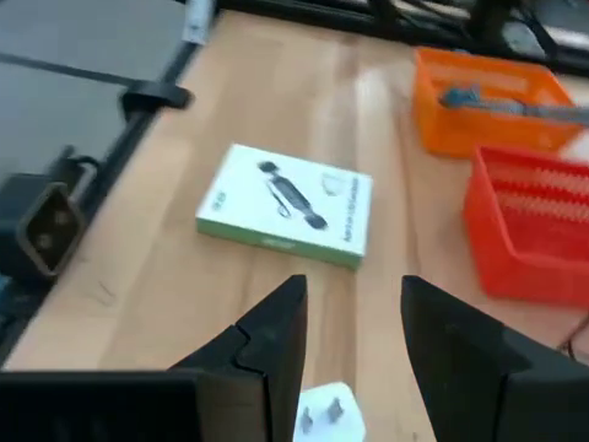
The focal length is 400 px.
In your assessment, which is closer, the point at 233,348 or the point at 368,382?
the point at 233,348

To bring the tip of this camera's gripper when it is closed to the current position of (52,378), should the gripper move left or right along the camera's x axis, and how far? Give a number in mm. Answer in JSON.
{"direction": "left", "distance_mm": 38}

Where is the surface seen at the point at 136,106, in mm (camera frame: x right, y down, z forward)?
(-144, -105, 370)

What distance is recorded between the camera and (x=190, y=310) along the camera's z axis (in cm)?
23.8

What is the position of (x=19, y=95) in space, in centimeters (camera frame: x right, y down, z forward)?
(-114.0, -52.1, 169.5)

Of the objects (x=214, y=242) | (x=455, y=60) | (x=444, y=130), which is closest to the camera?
(x=214, y=242)

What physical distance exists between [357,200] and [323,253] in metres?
0.05

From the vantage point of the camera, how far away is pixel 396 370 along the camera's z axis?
0.740 ft

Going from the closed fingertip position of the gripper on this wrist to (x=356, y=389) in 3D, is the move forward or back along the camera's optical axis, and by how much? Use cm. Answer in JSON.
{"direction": "forward", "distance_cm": 10.7}

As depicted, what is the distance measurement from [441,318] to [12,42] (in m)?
2.48

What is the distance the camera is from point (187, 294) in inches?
9.61

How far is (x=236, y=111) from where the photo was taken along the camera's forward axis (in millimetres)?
378

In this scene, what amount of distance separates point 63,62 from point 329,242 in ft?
6.92

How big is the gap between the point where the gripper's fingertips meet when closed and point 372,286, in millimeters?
160

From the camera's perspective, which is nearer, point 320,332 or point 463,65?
point 320,332

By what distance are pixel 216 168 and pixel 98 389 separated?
0.967 feet

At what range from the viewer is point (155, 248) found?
0.26 meters

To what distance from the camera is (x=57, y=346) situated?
215 millimetres

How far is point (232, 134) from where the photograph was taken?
353 millimetres

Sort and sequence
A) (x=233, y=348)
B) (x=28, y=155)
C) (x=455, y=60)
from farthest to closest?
(x=28, y=155), (x=455, y=60), (x=233, y=348)

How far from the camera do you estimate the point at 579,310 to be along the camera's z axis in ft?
0.88

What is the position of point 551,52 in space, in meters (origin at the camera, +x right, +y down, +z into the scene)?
(0.354, -0.232, 0.526)

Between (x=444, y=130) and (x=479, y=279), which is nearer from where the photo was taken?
(x=479, y=279)

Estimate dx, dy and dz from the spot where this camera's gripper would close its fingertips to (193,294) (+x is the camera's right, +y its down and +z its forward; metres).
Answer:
(-0.077, 0.025, 0.136)

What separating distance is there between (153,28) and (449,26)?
211.6cm

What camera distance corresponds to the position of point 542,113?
341 millimetres

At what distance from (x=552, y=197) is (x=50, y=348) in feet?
1.20
